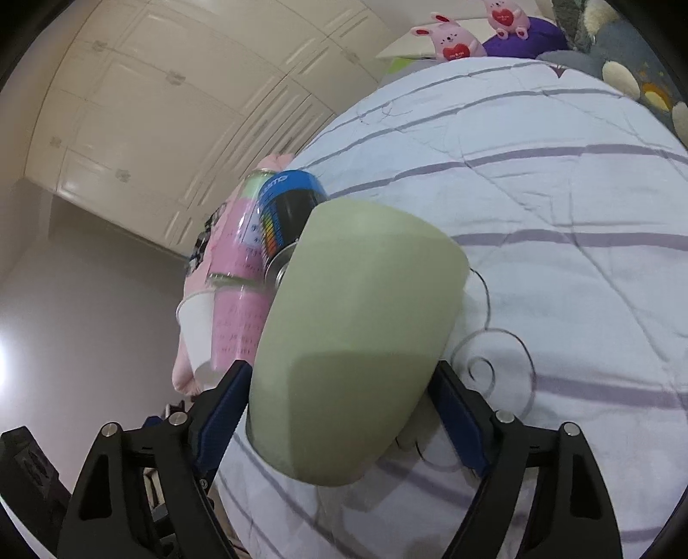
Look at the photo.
the pale green cup at (x=352, y=335) range from camera (centimeters): 8
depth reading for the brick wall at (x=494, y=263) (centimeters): not in this picture
